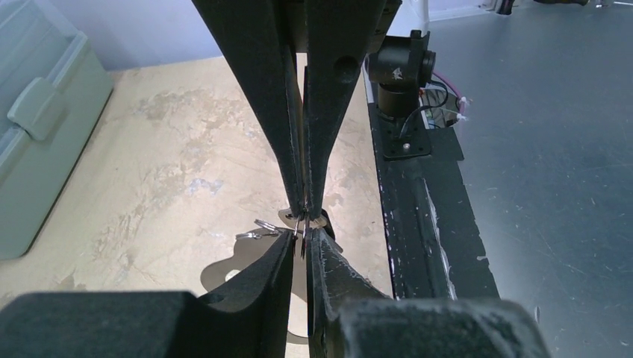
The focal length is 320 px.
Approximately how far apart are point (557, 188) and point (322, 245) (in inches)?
16.66

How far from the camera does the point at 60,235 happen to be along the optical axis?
1.579 ft

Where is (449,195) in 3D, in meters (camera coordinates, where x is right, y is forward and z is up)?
(0.171, 0.426, -0.019)

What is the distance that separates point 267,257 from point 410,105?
41.6 centimetres

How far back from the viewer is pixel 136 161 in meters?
0.55

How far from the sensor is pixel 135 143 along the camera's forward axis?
577 mm

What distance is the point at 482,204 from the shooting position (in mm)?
413

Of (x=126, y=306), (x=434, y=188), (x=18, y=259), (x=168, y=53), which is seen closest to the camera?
(x=126, y=306)

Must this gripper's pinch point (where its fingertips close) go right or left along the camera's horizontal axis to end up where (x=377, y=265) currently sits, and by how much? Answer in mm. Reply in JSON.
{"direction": "right", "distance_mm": 76}

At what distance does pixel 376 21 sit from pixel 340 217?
0.37m

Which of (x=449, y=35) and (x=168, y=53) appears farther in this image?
(x=168, y=53)

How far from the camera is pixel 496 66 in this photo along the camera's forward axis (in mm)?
559

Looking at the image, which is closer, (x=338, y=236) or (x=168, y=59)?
(x=338, y=236)

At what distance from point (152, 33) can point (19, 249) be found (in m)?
0.50

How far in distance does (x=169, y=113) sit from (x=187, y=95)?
0.176 ft

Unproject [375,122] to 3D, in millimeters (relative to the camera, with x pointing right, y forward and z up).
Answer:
(88, 525, 97)

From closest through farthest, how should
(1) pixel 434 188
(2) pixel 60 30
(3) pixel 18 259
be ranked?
1. (1) pixel 434 188
2. (3) pixel 18 259
3. (2) pixel 60 30

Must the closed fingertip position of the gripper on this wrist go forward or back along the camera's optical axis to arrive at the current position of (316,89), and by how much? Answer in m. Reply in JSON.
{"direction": "back", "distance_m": 0.049}

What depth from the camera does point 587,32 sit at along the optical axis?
579mm

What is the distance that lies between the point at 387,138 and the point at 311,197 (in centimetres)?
38.4

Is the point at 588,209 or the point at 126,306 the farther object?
the point at 588,209

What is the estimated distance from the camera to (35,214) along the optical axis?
48.1cm

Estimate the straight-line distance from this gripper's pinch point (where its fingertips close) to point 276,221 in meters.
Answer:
0.30

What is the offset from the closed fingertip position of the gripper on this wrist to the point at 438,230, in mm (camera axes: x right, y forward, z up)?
(155, 254, -36)

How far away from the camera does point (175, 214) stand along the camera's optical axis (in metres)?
0.47

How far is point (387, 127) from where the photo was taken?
50.8 cm

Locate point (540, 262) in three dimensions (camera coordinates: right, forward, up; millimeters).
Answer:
(250, 362, -93)
